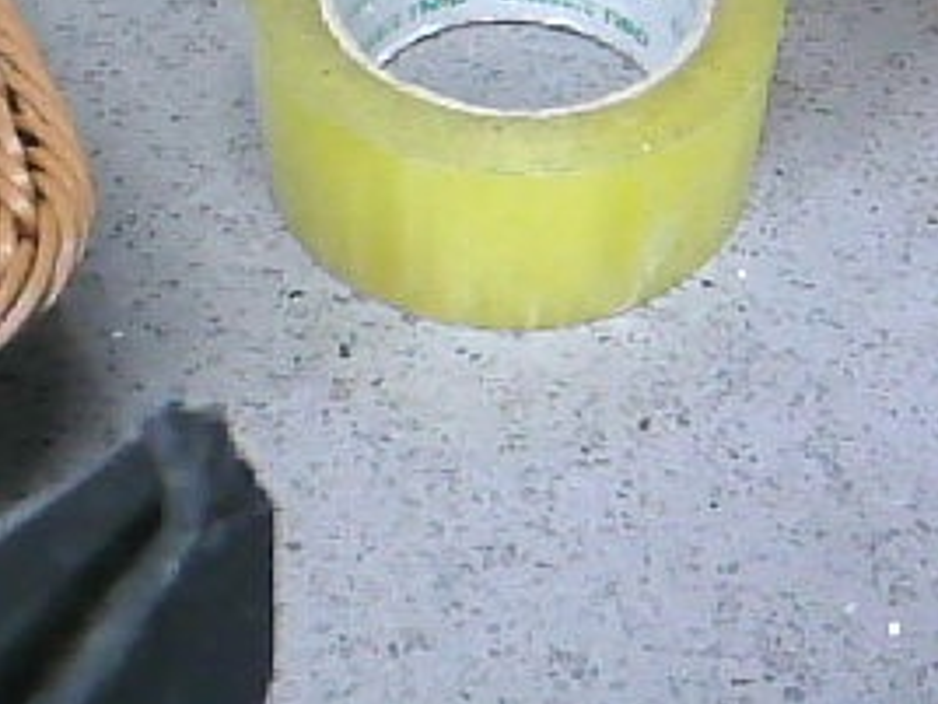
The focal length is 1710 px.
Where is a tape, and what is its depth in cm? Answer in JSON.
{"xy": [460, 211], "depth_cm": 32.8}
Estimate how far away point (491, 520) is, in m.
0.32
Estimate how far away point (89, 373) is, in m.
0.33
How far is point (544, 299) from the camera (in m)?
0.35
